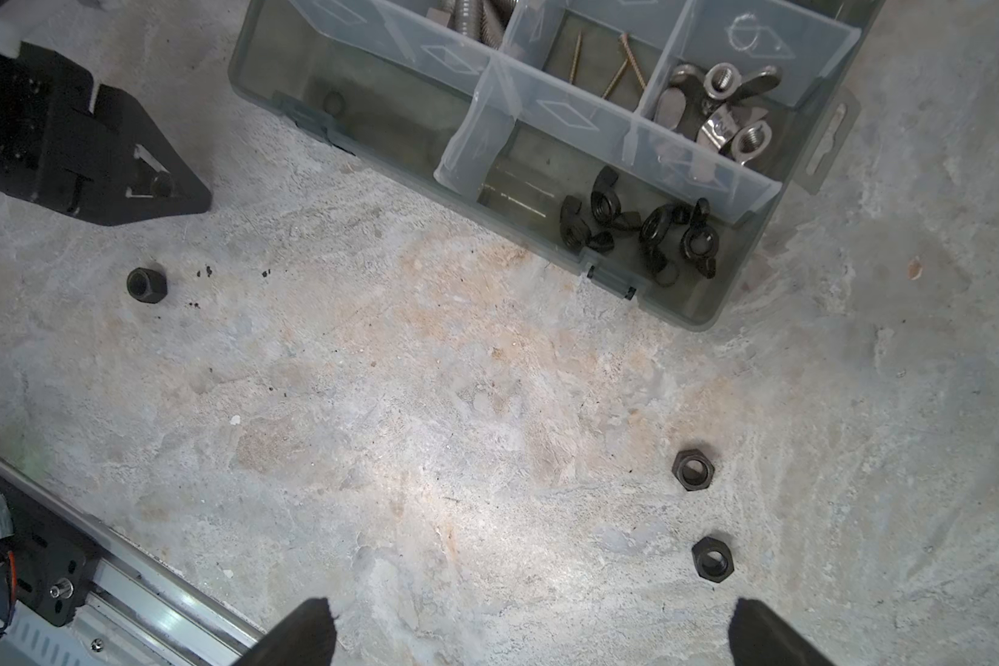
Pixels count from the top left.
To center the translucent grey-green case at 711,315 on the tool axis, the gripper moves 9.2 centimeters to the right and 2.8 centimeters up.
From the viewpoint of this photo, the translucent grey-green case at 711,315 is 20.1 centimeters away.
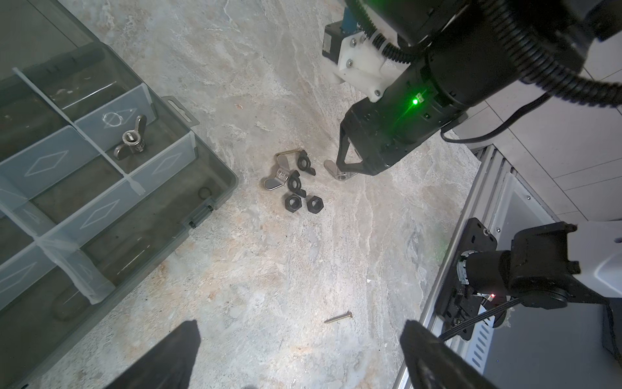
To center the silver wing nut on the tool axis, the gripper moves 18.7 centimeters to the left and 4.1 centimeters up.
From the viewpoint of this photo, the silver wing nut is 24.3 centimeters away.
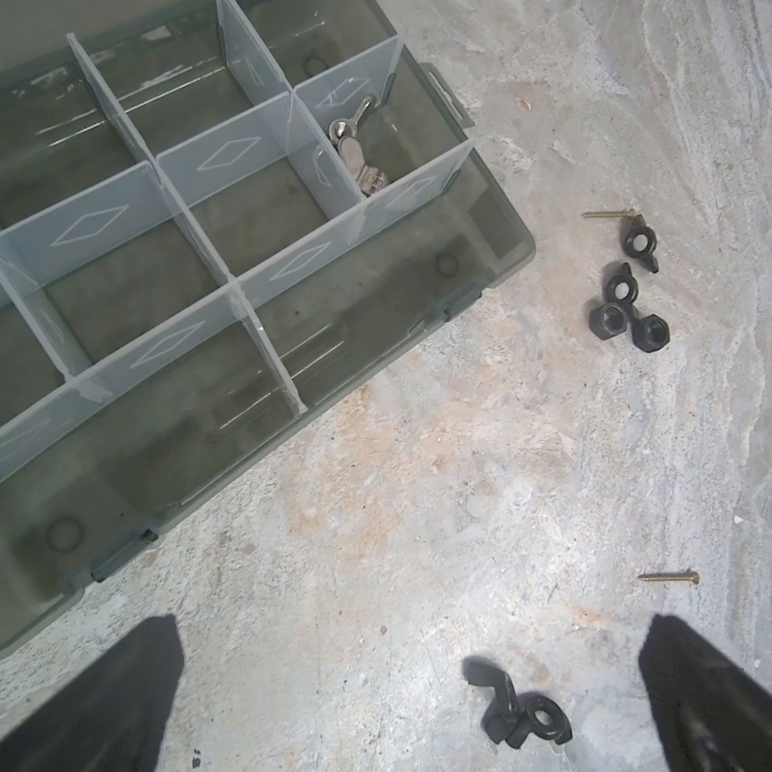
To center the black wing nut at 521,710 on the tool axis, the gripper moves 6.2 centimeters to the right and 19.3 centimeters down.
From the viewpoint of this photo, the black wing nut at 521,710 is 26.9 centimeters away.
